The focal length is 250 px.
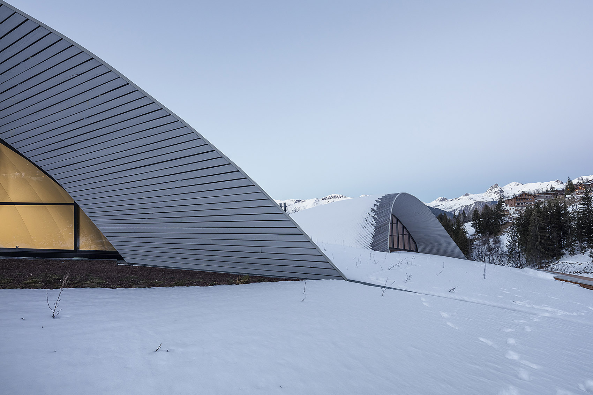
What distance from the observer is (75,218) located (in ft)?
25.8

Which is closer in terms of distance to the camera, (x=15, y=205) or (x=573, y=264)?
(x=15, y=205)

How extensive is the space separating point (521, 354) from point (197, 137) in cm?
590

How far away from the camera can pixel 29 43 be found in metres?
4.39

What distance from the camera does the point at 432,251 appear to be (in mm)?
19578

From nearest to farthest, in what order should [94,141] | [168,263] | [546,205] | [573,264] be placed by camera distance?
1. [94,141]
2. [168,263]
3. [573,264]
4. [546,205]

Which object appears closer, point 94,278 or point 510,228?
point 94,278

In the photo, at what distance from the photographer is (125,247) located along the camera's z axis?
7145 millimetres

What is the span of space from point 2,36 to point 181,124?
10.7 ft

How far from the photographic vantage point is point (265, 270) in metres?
6.35

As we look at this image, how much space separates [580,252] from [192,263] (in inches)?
2172

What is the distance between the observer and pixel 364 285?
581cm

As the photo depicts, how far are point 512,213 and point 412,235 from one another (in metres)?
83.0

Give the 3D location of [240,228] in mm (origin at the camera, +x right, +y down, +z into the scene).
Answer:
(-1304, 736, 5805)

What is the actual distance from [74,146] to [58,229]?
3969 millimetres

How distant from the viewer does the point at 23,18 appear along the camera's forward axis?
13.5 ft

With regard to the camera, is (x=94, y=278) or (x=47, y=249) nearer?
(x=94, y=278)

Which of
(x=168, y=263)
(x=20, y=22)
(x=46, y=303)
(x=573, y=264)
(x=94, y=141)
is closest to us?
(x=46, y=303)

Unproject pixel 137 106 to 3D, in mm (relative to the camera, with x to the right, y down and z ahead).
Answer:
(-3074, -1751, 4781)

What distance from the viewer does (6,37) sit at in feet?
14.3

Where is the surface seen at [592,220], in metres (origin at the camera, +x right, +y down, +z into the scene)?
(42.38, 3.30, 35.47)

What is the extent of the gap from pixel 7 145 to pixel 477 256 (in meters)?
66.6

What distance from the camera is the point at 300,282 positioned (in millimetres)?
5988
